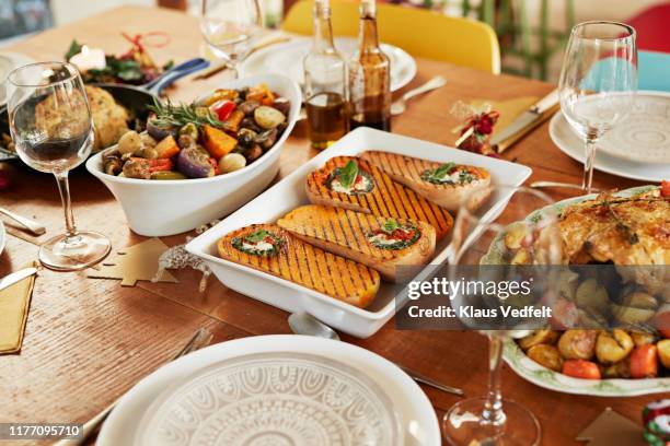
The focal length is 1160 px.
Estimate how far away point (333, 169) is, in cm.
123.0
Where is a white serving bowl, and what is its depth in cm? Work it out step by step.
Pixel: (198, 192)
Opposite edges: (128, 223), (299, 112)
Apparent size = √((299 − 128)² + (223 − 112)²) = 204 px
Actual size ≈ 21.2 cm
Depth = focal length × actual size / apparent size = 1160 × 21.2 / 204 = 120.5 cm
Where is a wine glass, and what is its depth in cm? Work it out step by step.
Pixel: (56, 148)
Opposite edges: (41, 62), (78, 268)
Apparent size = √((78 − 41)² + (268 − 62)²) = 209 px
Actual size ≈ 20.7 cm
Depth = focal length × actual size / apparent size = 1160 × 20.7 / 209 = 114.9 cm
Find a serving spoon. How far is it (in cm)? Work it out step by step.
Pixel: (327, 332)
Opposite edges: (290, 317), (461, 394)
Apparent size = √((461 − 290)² + (394 − 317)²) = 188 px
Actual size ≈ 17.1 cm
Depth = focal length × actual size / apparent size = 1160 × 17.1 / 188 = 105.5 cm
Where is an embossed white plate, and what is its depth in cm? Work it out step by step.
Pixel: (301, 46)
Opposite edges: (244, 59), (415, 63)
Apparent size = √((415 − 244)² + (63 − 59)²) = 171 px
Actual size ≈ 23.6 cm
Depth = focal length × actual size / apparent size = 1160 × 23.6 / 171 = 160.1 cm
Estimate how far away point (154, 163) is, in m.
1.212
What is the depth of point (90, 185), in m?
1.324
